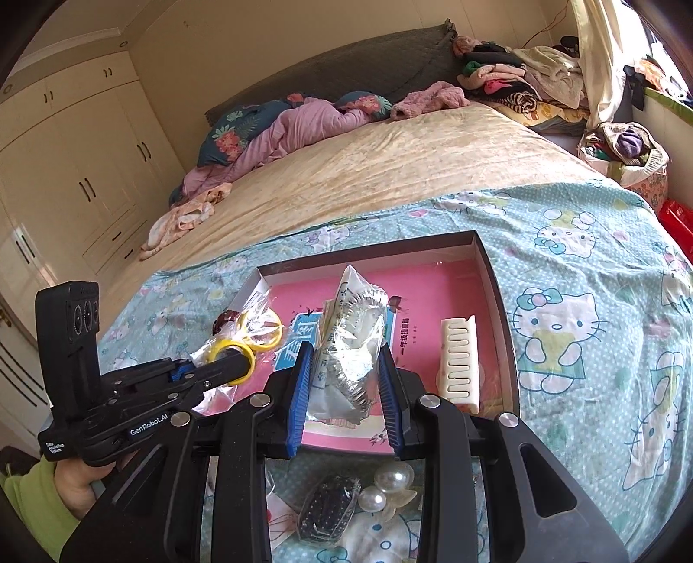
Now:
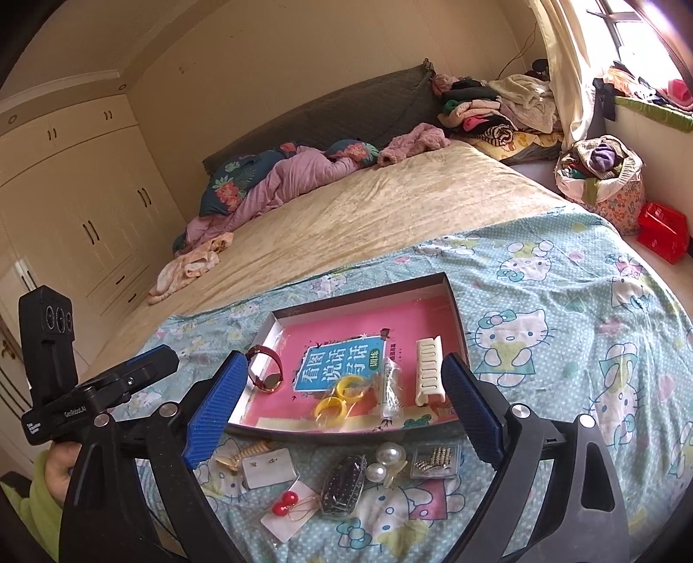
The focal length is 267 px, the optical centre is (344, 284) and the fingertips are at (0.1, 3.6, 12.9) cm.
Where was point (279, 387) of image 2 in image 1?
[257, 364]
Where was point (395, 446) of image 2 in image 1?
[402, 468]
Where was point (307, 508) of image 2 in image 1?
[281, 528]
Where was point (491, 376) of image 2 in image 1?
[533, 376]
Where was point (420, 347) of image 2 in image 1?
[448, 330]
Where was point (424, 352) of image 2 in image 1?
[452, 338]
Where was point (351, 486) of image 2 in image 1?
[337, 514]
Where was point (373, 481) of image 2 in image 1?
[367, 511]
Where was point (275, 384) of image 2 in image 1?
[253, 360]
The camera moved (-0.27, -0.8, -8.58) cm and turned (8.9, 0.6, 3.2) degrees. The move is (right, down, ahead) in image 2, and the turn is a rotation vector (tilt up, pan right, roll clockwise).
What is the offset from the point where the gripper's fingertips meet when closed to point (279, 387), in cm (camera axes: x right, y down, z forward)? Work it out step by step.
Same point in image 1: (257, 364)
Lens distortion: too large to triangulate
Depth by eye ≈ 33.9 cm
Right of the camera ≈ -8.9 cm
Down from the camera ≈ 14.1 cm
From the fingertips = (right, down, depth) − fingertips = (-8.9, 14.1, 33.9) − (0.1, 3.6, 12.9) = (-9.0, 10.5, 21.0) cm
Is that point where the fingertips would close? no
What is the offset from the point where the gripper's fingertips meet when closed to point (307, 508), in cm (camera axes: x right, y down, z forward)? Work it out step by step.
Same point in image 1: (281, 528)
Lens distortion: too large to triangulate
Depth by eye ≈ 19.3 cm
Right of the camera ≈ -3.7 cm
Down from the camera ≈ 22.2 cm
From the fingertips = (right, down, depth) − fingertips = (-3.7, 22.2, 19.3) − (0.1, 3.6, 12.9) = (-3.8, 18.6, 6.4) cm
Is that point where the fingertips would close? no
